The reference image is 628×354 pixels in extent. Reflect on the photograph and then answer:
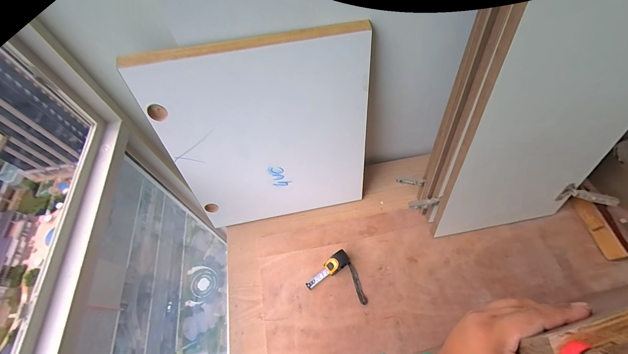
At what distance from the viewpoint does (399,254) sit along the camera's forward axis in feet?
2.251

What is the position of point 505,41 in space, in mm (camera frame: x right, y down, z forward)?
(270, -191, 372)

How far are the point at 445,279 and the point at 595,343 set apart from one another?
0.471 metres

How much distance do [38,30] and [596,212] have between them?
121.8 cm

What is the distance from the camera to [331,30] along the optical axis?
461 mm

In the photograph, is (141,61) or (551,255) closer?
(141,61)

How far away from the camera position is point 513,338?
234 mm

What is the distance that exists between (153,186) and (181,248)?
0.235 meters

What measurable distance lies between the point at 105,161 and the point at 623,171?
131.1cm

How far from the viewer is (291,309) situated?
639 mm

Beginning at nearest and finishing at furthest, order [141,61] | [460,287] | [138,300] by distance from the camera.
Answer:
[141,61] → [138,300] → [460,287]

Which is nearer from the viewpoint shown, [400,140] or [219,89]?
[219,89]

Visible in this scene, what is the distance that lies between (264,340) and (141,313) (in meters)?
0.275

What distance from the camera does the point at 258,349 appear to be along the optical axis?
23.97 inches

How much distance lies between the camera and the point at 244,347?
2.022 feet

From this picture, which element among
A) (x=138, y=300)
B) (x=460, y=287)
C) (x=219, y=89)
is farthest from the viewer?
(x=460, y=287)

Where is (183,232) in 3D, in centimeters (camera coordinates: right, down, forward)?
(-40.0, 17.0, 81.1)

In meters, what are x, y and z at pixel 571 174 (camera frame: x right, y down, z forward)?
(0.596, -0.005, 0.613)

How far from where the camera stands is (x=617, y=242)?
0.639 m

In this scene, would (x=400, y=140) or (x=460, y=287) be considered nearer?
(x=460, y=287)

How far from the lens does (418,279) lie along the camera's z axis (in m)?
0.655

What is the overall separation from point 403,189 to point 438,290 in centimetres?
29.3

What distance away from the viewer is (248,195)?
715 mm
